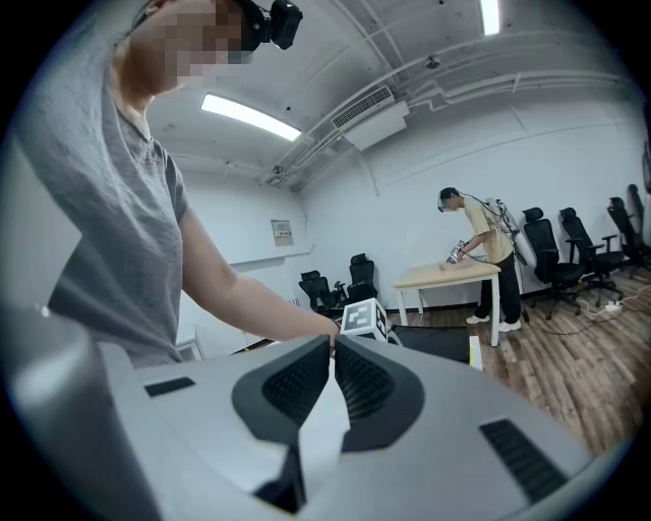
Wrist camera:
For this image, determine the depth of the spot at (304, 160). In cm, please. Answer: 246 centimetres
What is the distance between the camera and the spot at (281, 155) in cm? Answer: 245 centimetres
If I'm looking through this camera, how far away is the spot at (340, 309) in cm? Answer: 306 centimetres
How much more distant than the spot at (439, 225) is the spot at (346, 300) in cm? Answer: 60 centimetres
In terms of depth, which comes first from the camera: the spot at (319, 165) or the spot at (307, 198)? Answer: The spot at (319, 165)
